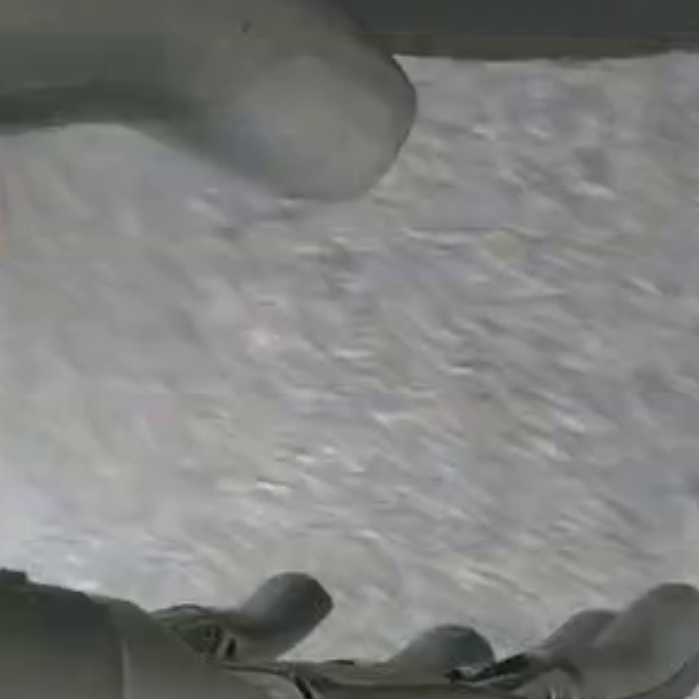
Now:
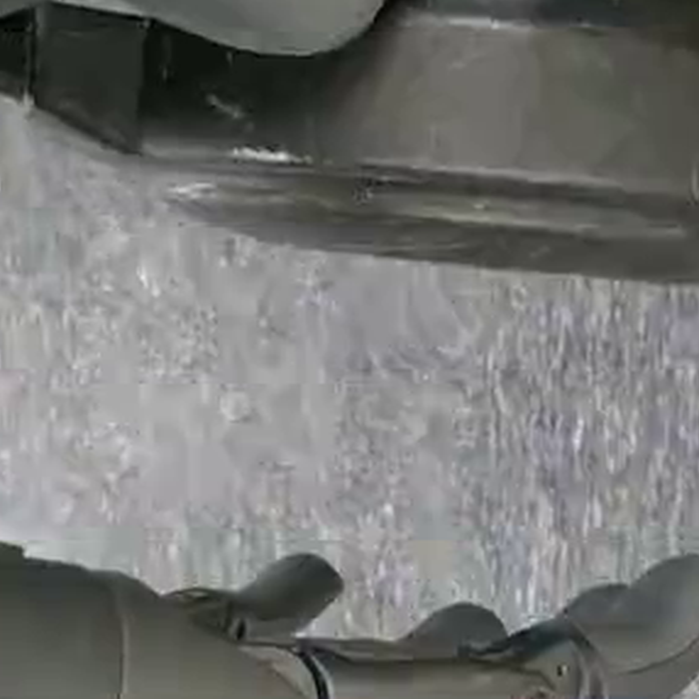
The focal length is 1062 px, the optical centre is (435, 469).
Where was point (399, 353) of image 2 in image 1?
[524, 375]
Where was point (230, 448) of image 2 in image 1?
[359, 499]
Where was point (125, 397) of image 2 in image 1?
[250, 463]
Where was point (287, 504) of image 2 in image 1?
[421, 549]
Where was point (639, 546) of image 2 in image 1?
out of view
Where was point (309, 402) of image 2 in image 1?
[435, 440]
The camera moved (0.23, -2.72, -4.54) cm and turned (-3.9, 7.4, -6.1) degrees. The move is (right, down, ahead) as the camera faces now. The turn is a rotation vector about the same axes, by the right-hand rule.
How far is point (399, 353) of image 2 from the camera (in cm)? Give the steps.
Same point in image 1: (524, 375)
Lens distortion: small
Corrected for the turn = (524, 375) rotated by (3.9, -7.4, 6.1) degrees = (400, 305)
Parallax in y = 305 - 353 = -48 px
Pixels from centre = 305 - 469 = -164 px
Depth = (focal length × move down - pixels from centre × move ahead) / parallax = (1062 × (-2.72) - (-164) × (-4.54)) / (-48) = (-2888.64 - 744.56) / (-48) = -3633.2 / (-48) = 75.7 cm
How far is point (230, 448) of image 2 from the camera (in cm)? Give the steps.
Same point in image 1: (359, 499)
Lens distortion: small
Corrected for the turn = (359, 499) rotated by (3.9, -7.4, 6.1) degrees = (220, 411)
Parallax in y = 411 - 448 = -37 px
Pixels from centre = 411 - 469 = -58 px
Depth = (focal length × move down - pixels from centre × move ahead) / parallax = (1062 × (-2.72) - (-58) × (-4.54)) / (-37) = (-2888.64 - 263.32) / (-37) = -3151.96 / (-37) = 85.2 cm
